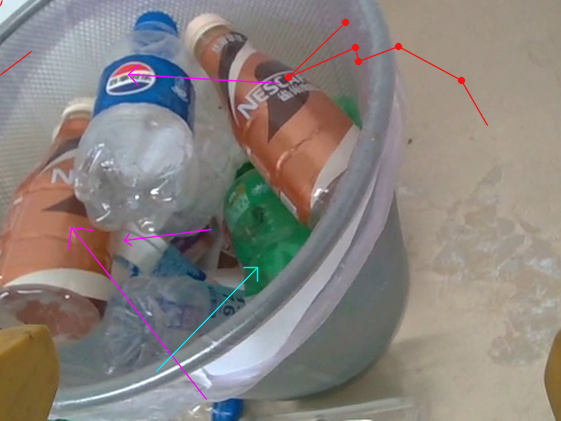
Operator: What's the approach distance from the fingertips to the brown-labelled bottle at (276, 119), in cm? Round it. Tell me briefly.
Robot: 17 centimeters.
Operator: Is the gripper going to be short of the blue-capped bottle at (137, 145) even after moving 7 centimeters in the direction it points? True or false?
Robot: True
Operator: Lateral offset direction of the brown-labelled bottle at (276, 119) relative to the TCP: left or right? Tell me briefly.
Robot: Left, I think.
